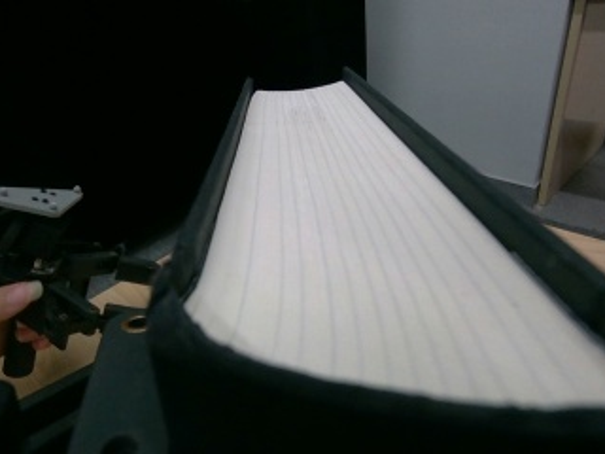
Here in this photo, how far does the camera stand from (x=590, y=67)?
1240 millimetres

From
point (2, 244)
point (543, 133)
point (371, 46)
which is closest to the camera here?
point (2, 244)

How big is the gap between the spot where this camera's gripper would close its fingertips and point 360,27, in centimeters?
145.1

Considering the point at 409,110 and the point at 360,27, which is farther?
the point at 409,110

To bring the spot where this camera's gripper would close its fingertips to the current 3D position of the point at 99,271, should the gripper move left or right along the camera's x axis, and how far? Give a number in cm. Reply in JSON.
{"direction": "left", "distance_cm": 18.4}

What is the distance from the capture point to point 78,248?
35.6cm

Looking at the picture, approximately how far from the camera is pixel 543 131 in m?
1.398

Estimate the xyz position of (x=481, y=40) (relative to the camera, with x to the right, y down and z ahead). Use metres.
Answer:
(0.578, -0.606, 1.372)

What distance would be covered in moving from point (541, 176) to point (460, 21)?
591mm

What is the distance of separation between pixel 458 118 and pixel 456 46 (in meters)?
0.250

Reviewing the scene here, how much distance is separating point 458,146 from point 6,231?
1579mm

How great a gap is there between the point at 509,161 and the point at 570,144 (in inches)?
7.90

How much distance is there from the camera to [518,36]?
4.285 ft

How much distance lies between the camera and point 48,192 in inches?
11.93

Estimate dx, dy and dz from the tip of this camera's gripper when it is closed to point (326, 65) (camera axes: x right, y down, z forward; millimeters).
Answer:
(82, -590, 1370)

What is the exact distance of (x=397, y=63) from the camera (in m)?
1.579

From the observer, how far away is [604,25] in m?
1.179

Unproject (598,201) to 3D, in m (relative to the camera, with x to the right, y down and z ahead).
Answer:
(1.009, -0.087, 1.472)

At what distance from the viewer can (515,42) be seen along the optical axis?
1.320 metres

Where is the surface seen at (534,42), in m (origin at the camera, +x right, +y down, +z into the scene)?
(0.699, -0.559, 1.289)

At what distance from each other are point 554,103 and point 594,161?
0.531 metres

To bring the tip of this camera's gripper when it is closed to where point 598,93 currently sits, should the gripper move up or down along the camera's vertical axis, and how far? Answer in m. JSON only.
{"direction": "up", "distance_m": 0.398}

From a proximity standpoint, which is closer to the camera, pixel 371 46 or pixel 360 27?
pixel 360 27

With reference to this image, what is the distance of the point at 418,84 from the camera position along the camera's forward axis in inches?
61.67

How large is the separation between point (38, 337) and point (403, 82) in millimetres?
1559

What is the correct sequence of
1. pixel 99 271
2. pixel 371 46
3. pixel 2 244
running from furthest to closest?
pixel 371 46
pixel 99 271
pixel 2 244
